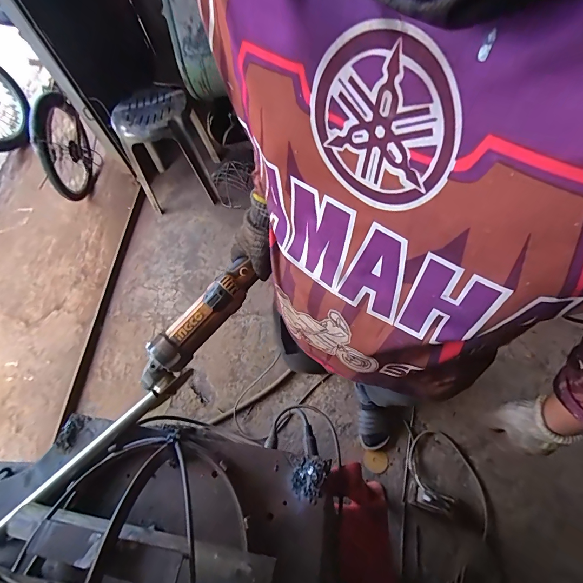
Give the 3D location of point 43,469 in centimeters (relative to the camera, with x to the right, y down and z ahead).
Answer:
(-31.1, 22.3, 42.7)

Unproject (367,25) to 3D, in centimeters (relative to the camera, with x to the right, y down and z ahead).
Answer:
(3.6, -12.7, 16.2)

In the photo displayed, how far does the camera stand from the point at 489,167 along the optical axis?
0.159 metres

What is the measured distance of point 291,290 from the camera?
334mm

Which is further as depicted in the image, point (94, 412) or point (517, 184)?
point (94, 412)

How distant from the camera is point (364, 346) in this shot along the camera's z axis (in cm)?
29.2

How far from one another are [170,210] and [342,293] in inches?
63.57

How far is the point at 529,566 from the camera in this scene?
948 millimetres

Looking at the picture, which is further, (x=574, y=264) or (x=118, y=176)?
(x=118, y=176)

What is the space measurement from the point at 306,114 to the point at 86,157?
6.777ft

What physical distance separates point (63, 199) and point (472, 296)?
2305 millimetres

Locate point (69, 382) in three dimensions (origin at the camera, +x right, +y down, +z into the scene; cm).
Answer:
(-87.7, 35.8, 134.5)

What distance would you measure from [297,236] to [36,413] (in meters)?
1.549

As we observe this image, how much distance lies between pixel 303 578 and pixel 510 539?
3.241 feet

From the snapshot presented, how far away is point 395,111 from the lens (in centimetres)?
17.6

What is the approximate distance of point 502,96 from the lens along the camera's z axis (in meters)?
0.142

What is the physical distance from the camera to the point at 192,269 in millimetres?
1528

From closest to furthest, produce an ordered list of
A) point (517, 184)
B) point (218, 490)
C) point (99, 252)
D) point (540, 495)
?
1. point (517, 184)
2. point (218, 490)
3. point (540, 495)
4. point (99, 252)

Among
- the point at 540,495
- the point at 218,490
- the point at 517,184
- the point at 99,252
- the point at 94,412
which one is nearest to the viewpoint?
the point at 517,184

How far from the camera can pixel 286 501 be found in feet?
1.251

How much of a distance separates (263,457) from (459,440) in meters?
0.967

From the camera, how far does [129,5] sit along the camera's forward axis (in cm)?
172.2

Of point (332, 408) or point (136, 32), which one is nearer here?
point (332, 408)
